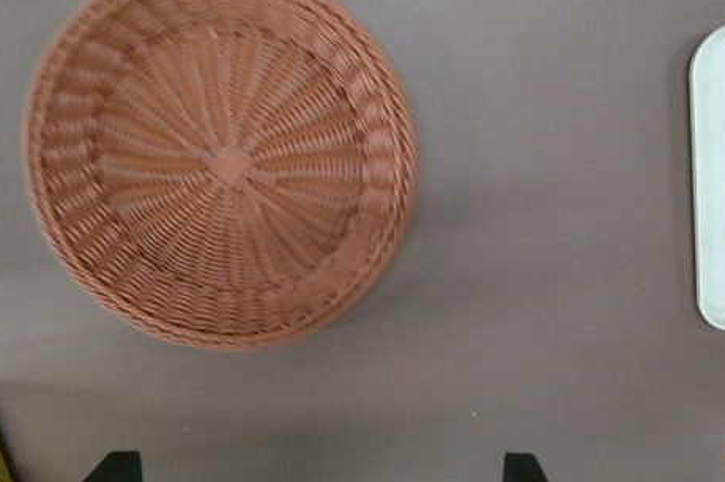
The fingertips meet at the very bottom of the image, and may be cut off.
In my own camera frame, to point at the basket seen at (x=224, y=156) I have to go up.
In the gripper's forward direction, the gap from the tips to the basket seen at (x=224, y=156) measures 13.8 in.
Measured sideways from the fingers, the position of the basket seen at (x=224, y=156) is 4.2 in to the left.
